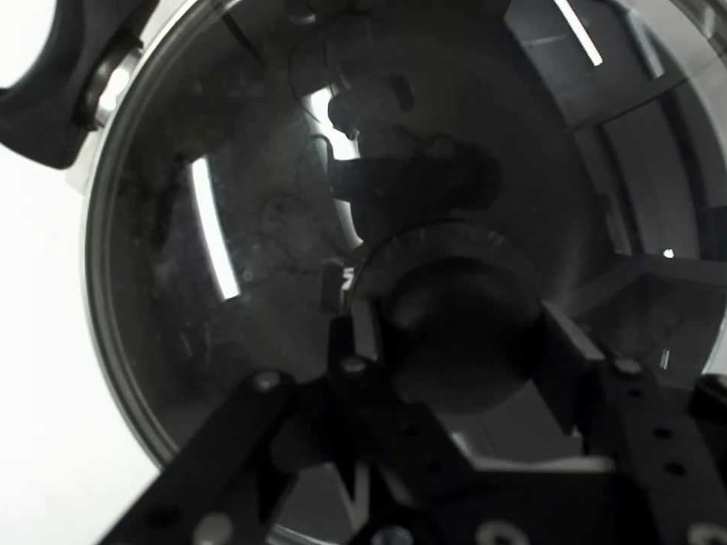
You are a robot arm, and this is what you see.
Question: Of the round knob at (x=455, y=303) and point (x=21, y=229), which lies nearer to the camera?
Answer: Closer: the round knob at (x=455, y=303)

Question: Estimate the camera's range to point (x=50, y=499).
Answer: Around 37.6cm.

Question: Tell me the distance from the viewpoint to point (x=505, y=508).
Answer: Roughly 7.8cm.

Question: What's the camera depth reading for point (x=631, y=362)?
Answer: It's about 13.0cm away.

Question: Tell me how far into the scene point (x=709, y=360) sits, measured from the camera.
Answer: Around 19.8cm.

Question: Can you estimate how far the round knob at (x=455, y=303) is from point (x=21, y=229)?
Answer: ~29.2cm

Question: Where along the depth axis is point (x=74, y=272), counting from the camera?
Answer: Roughly 33.3cm.

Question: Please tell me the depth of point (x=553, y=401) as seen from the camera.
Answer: Depth: 15.3cm.

